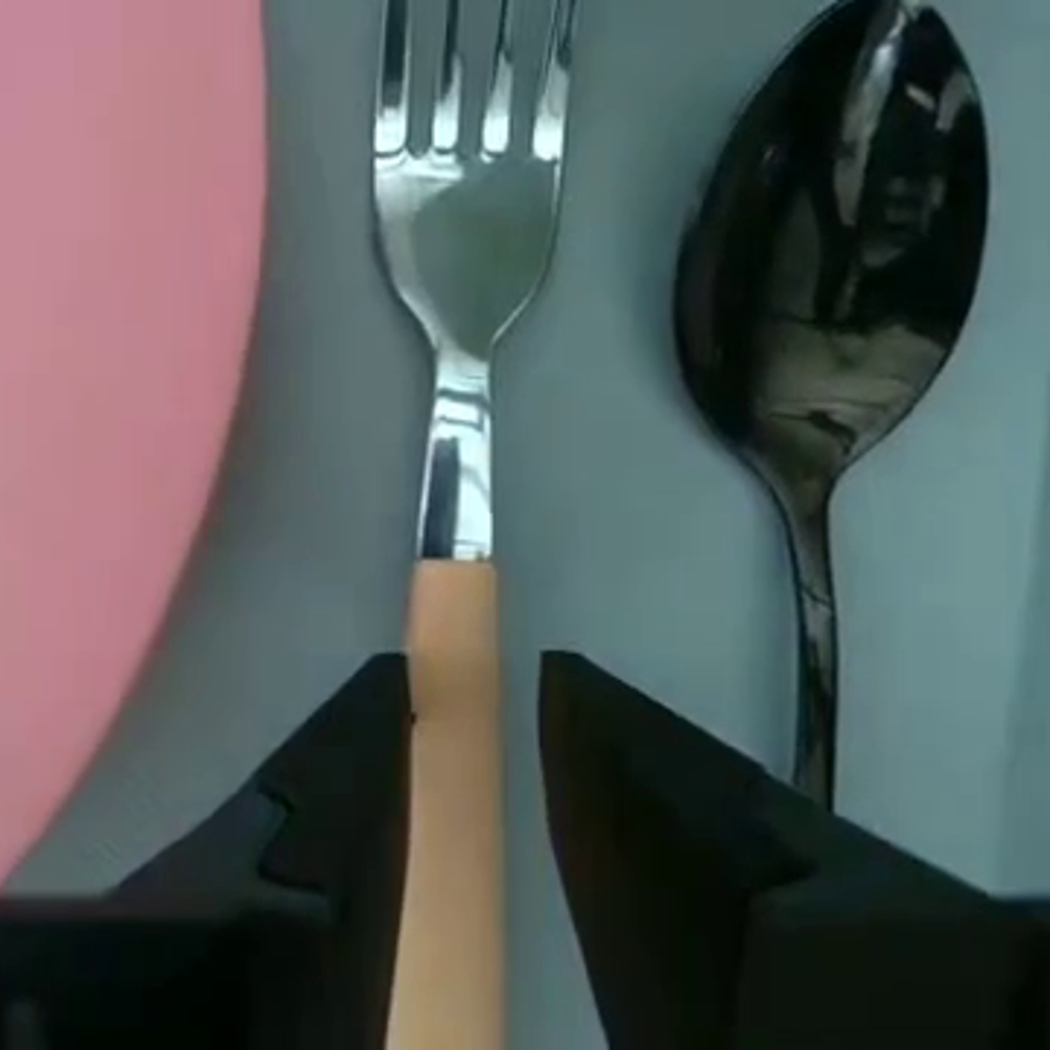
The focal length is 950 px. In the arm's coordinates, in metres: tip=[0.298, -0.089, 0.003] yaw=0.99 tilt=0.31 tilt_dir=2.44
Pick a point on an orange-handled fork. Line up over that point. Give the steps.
Orange-handled fork: pixel (459, 438)
Going straight down, the gripper lands at: (484, 675)
Gap right in the image: about -0.003 m
Gap up in the image: about 0.029 m
Image right, in the arm's axes = (cos(yaw), sin(yaw)) = (cos(0.99), sin(0.99)) = (0.549, 0.836)
Image up, in the arm's axes = (-sin(yaw), cos(yaw)) = (-0.836, 0.549)
Move = gap right * image right + gap up * image up = -0.003 * (0.549, 0.836) + 0.029 * (-0.836, 0.549) = (-0.026, 0.013) m
Goal = tip + move = (0.298, -0.089) + (-0.026, 0.013) = (0.272, -0.076) m
Distance to move = sqrt((-0.026)^2 + 0.013^2) = 0.029 m
Lined up to begin with (within 0.02 m)? 0.029 >= 0.02, so no
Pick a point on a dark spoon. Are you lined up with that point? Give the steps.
Dark spoon: pixel (832, 263)
Going straight down, the gripper lands at: (484, 675)
Gap right in the image: about 0.043 m
Gap up in the image: about 0.051 m
Image right, in the arm's axes = (cos(yaw), sin(yaw)) = (cos(0.99), sin(0.99)) = (0.549, 0.836)
Image up, in the arm's axes = (-sin(yaw), cos(yaw)) = (-0.836, 0.549)
Move = gap right * image right + gap up * image up = 0.043 * (0.549, 0.836) + 0.051 * (-0.836, 0.549) = (-0.019, 0.064) m
Goal = tip + move = (0.298, -0.089) + (-0.019, 0.064) = (0.279, -0.025) m
Distance to move = sqrt((-0.019)^2 + 0.064^2) = 0.067 m
Lined up (within 0.02 m)? 0.067 >= 0.02, so no
